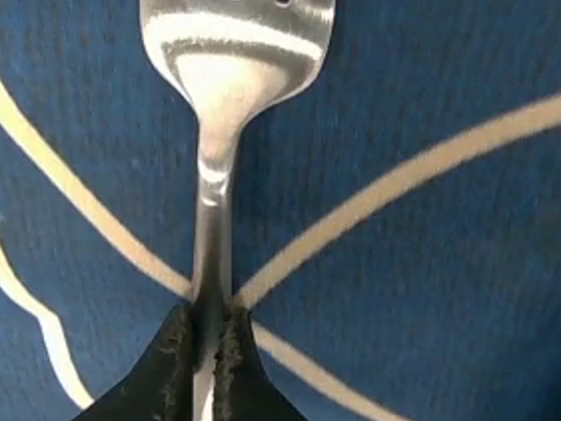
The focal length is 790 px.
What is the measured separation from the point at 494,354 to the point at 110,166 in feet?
0.258

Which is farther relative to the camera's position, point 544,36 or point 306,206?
point 306,206

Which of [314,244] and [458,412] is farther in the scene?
[458,412]

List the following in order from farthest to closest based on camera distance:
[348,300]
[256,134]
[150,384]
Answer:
[348,300]
[256,134]
[150,384]

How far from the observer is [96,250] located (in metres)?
0.142

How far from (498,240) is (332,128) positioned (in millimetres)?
35

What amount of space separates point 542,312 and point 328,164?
0.160 ft

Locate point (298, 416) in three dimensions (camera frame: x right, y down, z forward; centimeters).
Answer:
(0.2, 2.4, 9.2)

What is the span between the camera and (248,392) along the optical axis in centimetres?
10.0

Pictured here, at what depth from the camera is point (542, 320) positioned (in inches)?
5.58

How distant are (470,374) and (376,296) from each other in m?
0.027

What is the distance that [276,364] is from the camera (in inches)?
6.16

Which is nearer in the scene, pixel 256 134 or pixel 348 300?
pixel 256 134

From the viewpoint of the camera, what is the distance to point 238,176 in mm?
128

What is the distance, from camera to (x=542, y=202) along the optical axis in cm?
12.6

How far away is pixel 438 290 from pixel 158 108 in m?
0.058

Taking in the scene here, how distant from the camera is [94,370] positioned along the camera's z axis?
0.164 m

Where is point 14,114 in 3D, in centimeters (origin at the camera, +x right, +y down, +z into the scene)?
(-4.3, -1.5, 12.4)

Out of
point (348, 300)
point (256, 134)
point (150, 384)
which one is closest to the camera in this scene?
point (150, 384)

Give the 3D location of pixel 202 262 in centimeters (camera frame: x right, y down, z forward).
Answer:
(-1.4, 0.9, 13.5)

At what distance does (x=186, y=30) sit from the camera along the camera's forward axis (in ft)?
0.357

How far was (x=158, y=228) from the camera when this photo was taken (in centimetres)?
13.7

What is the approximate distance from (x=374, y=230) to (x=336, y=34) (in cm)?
3.6
